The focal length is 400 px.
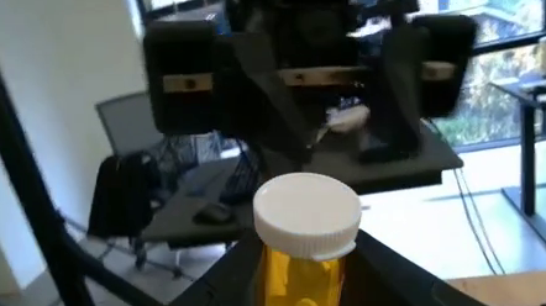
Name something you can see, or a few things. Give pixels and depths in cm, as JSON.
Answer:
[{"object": "amber bottle", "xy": [304, 279], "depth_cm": 9.1}]

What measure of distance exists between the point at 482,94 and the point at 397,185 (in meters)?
3.007

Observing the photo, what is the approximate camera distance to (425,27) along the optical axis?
22.3 centimetres

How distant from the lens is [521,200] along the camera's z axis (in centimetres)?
241.0

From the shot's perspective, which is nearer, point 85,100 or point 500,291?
point 500,291

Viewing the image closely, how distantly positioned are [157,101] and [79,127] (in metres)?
3.582

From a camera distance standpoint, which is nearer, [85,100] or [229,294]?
[229,294]

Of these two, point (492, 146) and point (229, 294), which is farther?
point (492, 146)

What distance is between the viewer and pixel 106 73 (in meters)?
3.297

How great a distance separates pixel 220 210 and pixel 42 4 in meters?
3.037

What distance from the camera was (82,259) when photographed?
56.8 cm

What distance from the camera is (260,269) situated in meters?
0.083

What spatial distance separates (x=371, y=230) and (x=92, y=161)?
242.4cm

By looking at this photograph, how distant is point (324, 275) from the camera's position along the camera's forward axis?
0.301 feet

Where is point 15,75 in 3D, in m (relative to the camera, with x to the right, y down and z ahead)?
(-1.852, -0.554, 2.877)

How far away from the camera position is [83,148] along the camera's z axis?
3.400 metres

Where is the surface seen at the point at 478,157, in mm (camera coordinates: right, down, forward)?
(1711, 38, 3330)

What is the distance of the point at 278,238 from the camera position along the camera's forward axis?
0.088 meters
